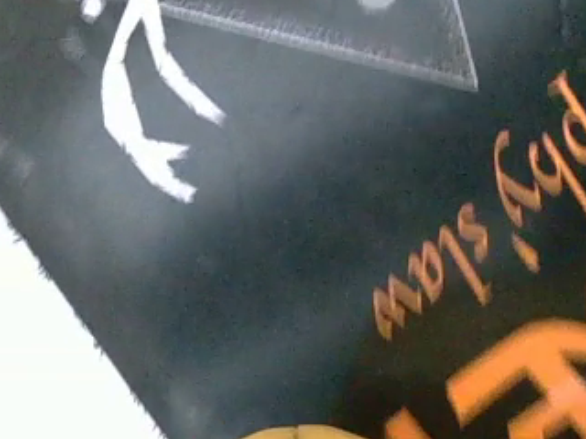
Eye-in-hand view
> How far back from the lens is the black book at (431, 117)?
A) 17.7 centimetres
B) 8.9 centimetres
B
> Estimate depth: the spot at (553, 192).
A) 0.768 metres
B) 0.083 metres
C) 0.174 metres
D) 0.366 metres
B
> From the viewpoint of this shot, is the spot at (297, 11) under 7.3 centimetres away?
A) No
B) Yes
A
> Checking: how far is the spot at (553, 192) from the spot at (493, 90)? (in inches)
0.5 inches.
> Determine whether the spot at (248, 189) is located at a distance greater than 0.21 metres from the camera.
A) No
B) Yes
A
